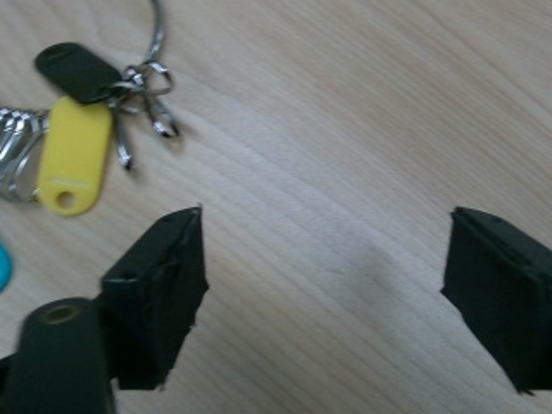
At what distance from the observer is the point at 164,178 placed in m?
0.155

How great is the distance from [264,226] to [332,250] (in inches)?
1.12

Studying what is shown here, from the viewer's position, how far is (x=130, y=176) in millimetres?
156

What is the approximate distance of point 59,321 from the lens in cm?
6.3

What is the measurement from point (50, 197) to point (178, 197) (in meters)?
0.048

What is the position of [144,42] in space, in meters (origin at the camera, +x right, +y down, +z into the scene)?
(-0.058, -0.072, 0.167)

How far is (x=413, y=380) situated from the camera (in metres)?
0.137

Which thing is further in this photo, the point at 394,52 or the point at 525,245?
the point at 394,52

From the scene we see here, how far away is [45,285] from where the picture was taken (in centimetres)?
14.5

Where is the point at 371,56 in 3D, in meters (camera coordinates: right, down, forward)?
(0.042, -0.066, 0.162)

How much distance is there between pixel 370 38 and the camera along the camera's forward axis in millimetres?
164

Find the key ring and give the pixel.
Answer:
(59,130)

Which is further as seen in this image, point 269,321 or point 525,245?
point 269,321

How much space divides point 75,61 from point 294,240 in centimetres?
11.6

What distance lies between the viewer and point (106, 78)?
15.2cm

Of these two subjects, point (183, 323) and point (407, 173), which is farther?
point (407, 173)

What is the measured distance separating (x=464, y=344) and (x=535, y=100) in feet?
0.353

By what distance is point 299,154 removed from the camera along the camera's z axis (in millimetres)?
155
